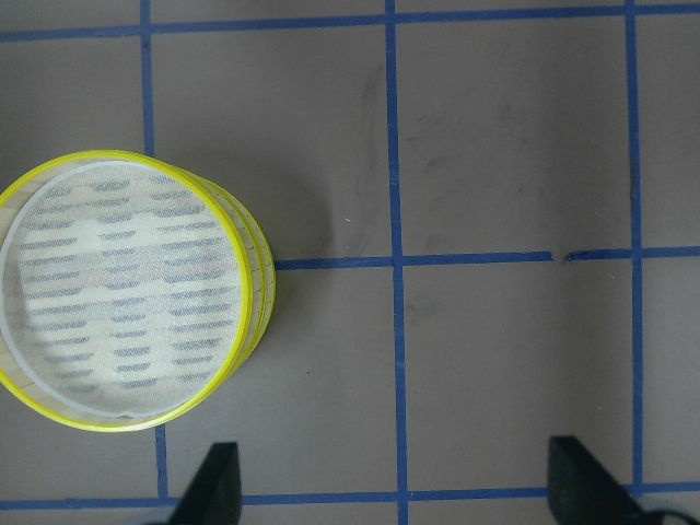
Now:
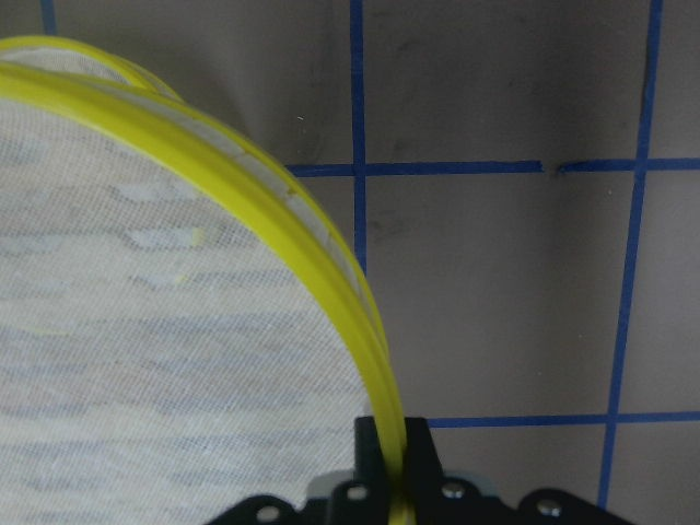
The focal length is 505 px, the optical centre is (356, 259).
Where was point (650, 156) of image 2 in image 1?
[643, 246]
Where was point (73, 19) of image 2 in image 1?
[169, 146]
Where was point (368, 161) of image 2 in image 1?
[404, 253]
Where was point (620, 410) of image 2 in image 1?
[644, 480]
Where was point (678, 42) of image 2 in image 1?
[655, 154]
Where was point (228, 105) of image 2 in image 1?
[288, 210]
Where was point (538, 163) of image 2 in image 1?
[549, 253]
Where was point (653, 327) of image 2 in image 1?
[665, 398]
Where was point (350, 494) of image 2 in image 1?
on the gripper
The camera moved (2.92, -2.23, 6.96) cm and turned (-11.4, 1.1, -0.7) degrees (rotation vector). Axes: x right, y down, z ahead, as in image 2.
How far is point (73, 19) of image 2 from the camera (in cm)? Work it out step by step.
Match in image 1: (169, 146)
Lens distortion: small
Without the rotation = (169, 146) rotated by (11.4, -1.1, 0.7) degrees = (147, 30)
Disparity in x = 147 − 73 = 74 px
Pixels from centre = 147 − 356 = -209 px
Depth = (focal length × move right − pixels from centre × move ahead) / disparity = (505 × 2.92 − (-209) × 6.96) / 74 = (1474.6 − (-1454.64)) / 74 = 2929.24 / 74 = 39.6 cm
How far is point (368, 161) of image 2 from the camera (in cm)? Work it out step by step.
Match in image 1: (404, 253)
Lens distortion: small
Without the rotation = (404, 253) rotated by (11.4, -1.1, 0.7) degrees = (396, 152)
Disparity in x = 396 − 368 = 28 px
Pixels from centre = 396 − 356 = 40 px
Depth = (focal length × move right − pixels from centre × move ahead) / disparity = (505 × 2.92 − 40 × 6.96) / 28 = (1474.6 − 278.4) / 28 = 1196.2 / 28 = 42.7 cm
